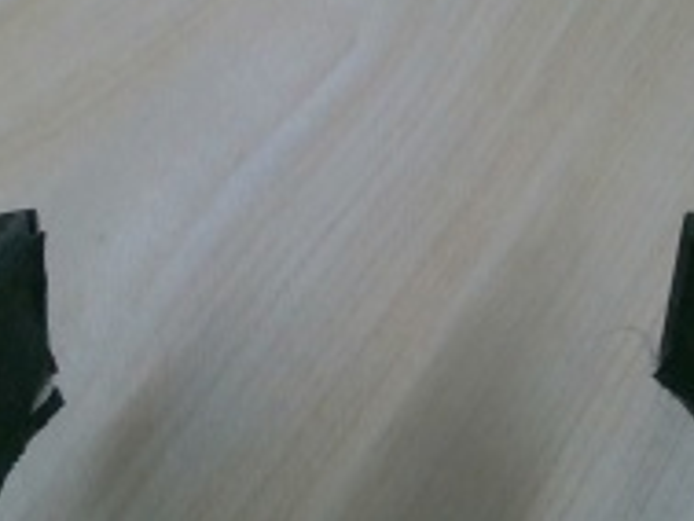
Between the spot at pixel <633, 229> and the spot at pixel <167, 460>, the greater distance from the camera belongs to the spot at pixel <633, 229>.
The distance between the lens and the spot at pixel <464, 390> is 5.1 inches.
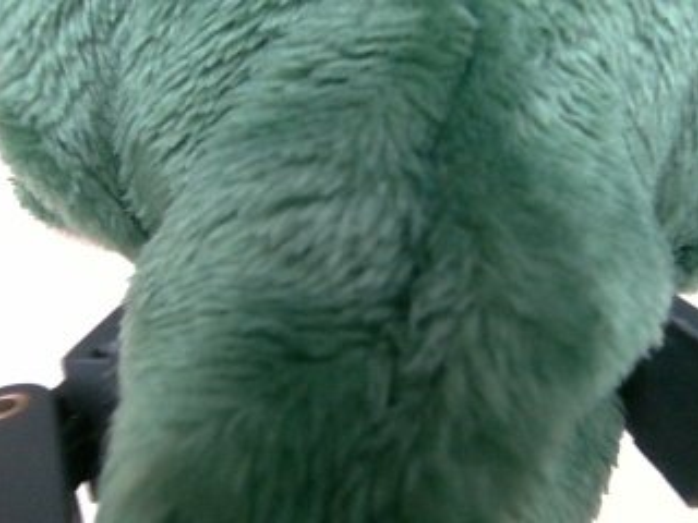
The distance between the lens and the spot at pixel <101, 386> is 2.6 inches.
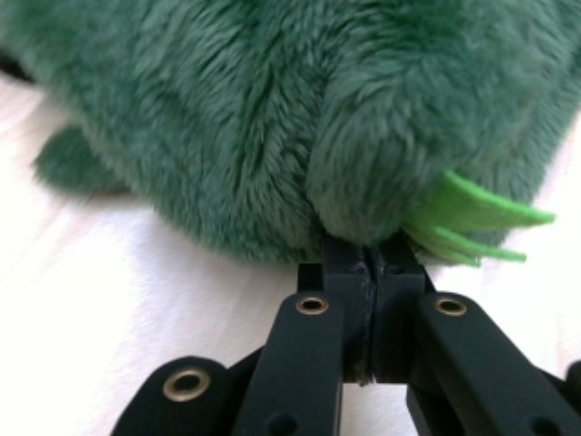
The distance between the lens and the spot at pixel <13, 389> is 4.0 inches.
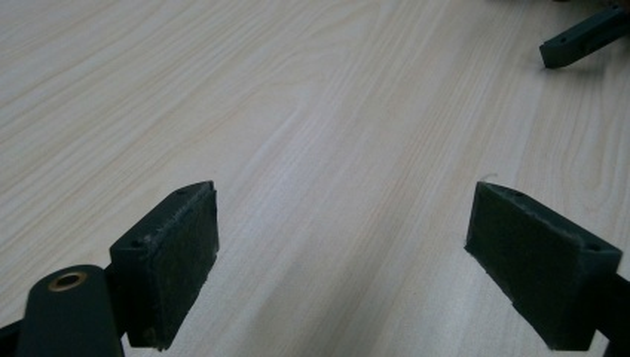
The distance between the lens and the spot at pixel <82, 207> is 6.0 inches.
